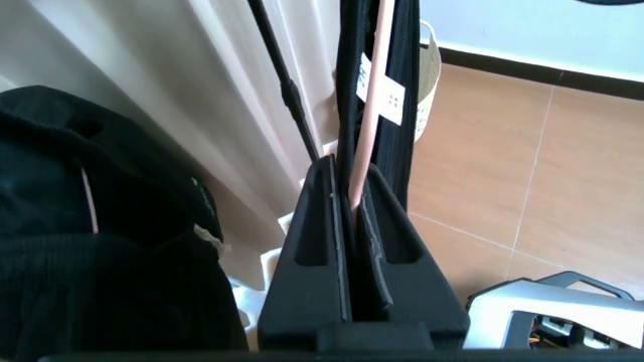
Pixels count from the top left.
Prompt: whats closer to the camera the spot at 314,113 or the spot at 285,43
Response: The spot at 285,43

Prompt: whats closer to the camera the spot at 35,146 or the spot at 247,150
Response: The spot at 35,146

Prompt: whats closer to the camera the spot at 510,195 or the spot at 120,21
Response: The spot at 120,21

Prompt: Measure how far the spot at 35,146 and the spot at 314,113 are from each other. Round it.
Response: 94 centimeters

